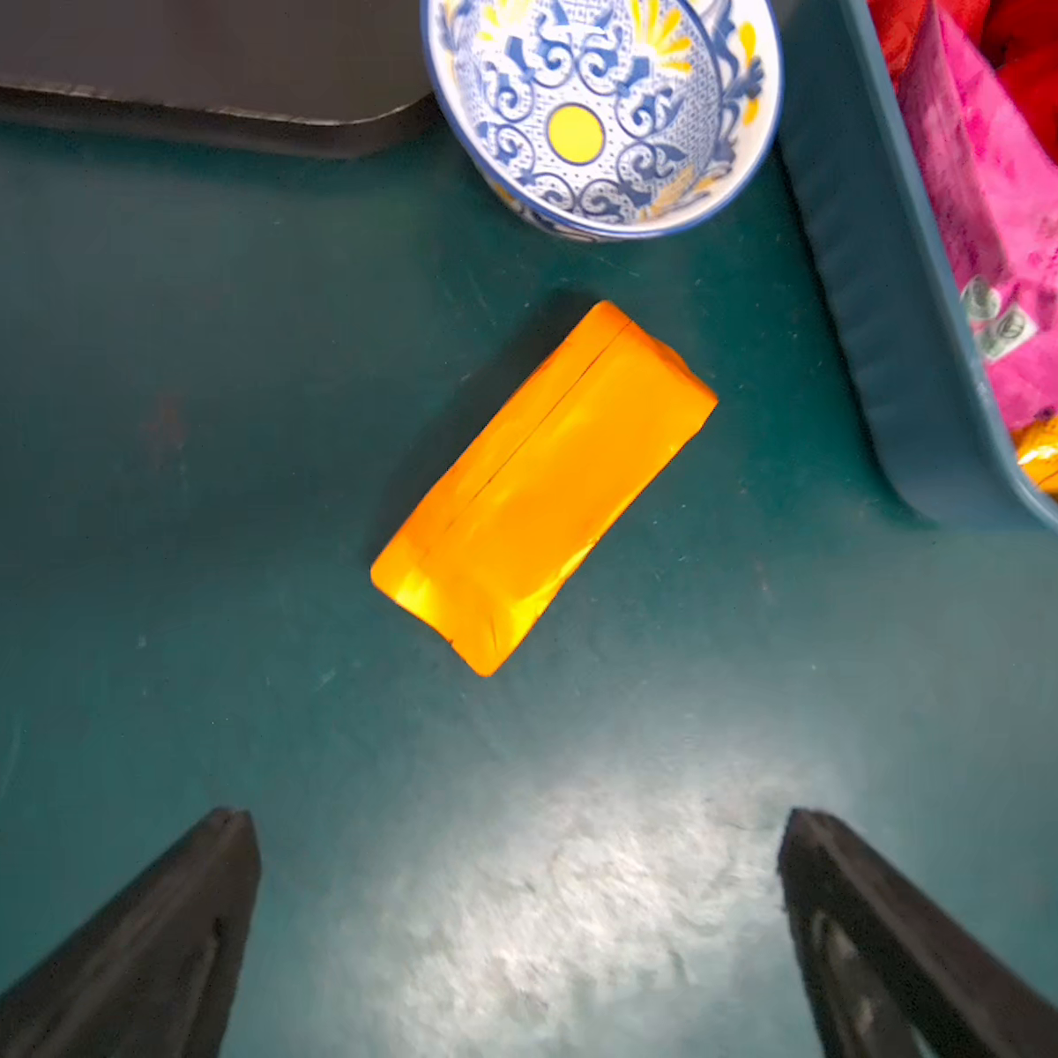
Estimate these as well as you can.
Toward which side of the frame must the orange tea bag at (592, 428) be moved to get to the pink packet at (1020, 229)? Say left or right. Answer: right
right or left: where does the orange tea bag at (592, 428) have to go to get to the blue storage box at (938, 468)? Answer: right
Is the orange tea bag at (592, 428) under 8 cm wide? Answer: yes
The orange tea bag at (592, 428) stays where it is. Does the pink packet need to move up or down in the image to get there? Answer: down
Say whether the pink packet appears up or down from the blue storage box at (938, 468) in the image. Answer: up
